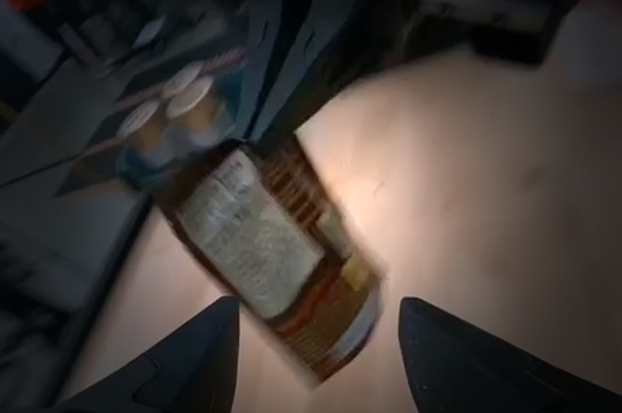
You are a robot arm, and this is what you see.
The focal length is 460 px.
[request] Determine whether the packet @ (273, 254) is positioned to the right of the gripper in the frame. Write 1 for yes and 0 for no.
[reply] 0
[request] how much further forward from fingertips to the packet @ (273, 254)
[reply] Around 0.083 m to go.
